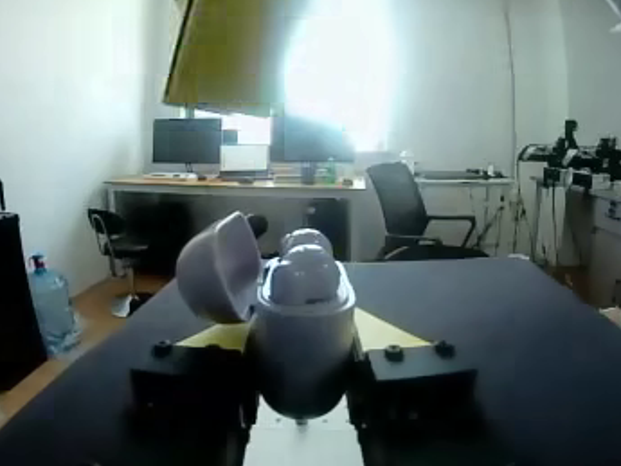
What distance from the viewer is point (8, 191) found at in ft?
4.866

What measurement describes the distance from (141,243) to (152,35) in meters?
1.783

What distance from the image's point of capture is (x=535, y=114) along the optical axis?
8.052 ft

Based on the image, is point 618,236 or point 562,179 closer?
point 618,236

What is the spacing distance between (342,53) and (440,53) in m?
0.735

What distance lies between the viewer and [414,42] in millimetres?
2453

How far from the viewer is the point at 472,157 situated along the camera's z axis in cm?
258.8

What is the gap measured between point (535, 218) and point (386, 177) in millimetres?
1327

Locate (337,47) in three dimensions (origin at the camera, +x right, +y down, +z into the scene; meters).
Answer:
(0.205, -1.344, 2.528)

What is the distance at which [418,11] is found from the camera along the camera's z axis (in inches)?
94.21

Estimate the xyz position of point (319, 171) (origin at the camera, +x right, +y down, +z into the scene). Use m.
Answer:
(0.057, -0.381, 2.347)

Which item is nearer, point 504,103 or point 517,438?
point 517,438

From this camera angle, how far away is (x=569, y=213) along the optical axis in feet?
6.324

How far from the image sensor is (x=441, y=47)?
8.000 feet

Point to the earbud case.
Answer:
(301, 337)

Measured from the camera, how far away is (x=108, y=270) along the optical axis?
2424 millimetres

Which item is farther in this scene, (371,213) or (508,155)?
(508,155)

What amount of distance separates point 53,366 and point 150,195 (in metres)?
1.485
